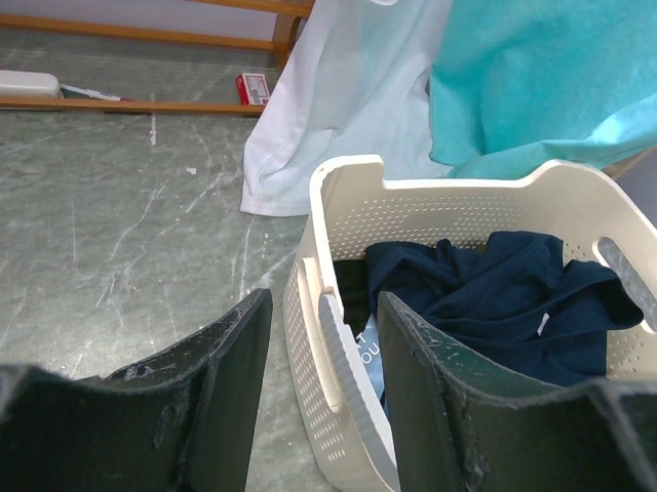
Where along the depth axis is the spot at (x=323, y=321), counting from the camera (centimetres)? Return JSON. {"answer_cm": 27.1}
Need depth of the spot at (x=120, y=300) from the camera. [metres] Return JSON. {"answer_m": 0.412}
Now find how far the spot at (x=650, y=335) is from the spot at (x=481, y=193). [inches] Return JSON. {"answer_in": 8.8}
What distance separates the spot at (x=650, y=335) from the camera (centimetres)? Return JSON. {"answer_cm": 40.8}
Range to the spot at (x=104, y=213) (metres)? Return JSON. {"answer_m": 0.459}
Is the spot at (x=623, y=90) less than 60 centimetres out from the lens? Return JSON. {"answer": true}
